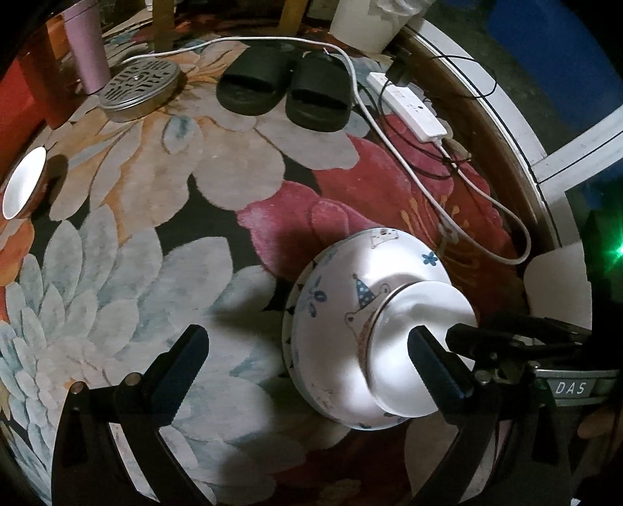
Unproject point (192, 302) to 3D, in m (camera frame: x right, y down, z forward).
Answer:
(-0.112, 0.042, 0.206)

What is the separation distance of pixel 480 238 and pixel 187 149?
477 millimetres

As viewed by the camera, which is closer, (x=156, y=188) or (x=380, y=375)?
(x=380, y=375)

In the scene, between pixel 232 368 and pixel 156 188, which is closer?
pixel 232 368

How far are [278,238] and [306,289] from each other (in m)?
0.085

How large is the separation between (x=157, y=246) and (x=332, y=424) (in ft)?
0.846

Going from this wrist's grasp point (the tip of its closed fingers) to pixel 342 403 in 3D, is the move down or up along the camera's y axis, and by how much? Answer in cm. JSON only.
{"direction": "down", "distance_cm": 8.2}

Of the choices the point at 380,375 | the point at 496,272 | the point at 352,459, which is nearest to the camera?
the point at 380,375

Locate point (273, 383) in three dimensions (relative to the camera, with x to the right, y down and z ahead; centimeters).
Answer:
(-3.5, 12.0, 20.7)

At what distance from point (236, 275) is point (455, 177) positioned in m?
0.409

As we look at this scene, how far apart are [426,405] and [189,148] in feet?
1.173

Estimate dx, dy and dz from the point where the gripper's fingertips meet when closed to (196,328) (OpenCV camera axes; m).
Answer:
(-0.053, -0.002, -0.031)

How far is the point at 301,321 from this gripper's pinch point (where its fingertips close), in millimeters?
49

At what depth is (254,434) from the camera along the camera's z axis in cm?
18.5

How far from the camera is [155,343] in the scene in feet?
0.608

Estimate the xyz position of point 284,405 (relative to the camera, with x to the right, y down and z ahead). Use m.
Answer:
(-0.025, 0.144, 0.202)

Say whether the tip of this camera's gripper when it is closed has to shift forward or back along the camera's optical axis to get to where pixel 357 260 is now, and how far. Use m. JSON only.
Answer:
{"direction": "forward", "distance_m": 0.085}

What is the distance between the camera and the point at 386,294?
22.5cm

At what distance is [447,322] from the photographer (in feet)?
0.542

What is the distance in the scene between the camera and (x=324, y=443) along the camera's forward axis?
0.198 m

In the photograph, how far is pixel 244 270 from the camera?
0.228m

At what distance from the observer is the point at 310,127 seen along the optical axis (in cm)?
29.4

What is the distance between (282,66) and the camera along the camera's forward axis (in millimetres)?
262

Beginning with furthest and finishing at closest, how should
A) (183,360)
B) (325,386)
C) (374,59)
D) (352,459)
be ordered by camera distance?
(374,59)
(352,459)
(325,386)
(183,360)

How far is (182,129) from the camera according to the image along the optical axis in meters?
0.248

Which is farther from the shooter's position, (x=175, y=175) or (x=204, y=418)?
(x=175, y=175)

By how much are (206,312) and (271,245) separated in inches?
3.70
